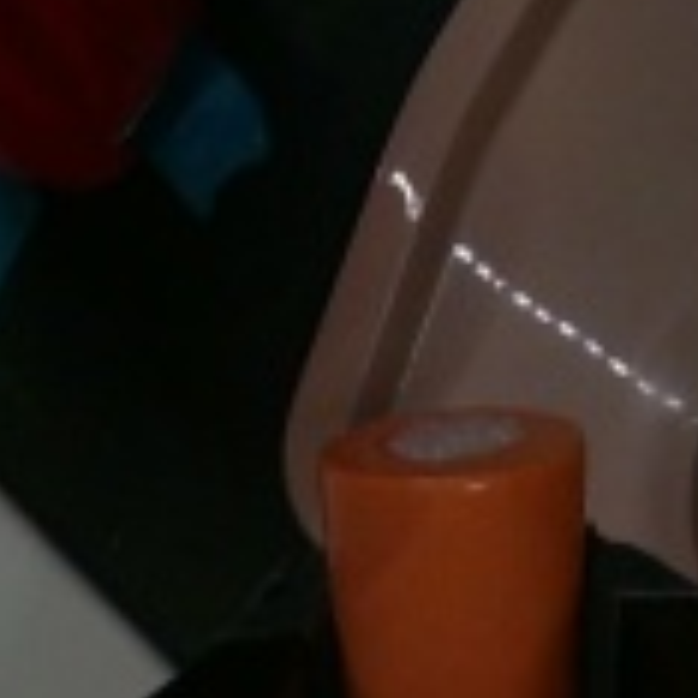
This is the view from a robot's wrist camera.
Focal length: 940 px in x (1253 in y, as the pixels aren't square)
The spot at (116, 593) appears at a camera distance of 202 millimetres.
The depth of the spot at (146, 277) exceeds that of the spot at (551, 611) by 100 millimetres.
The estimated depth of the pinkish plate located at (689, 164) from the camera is 201 millimetres.
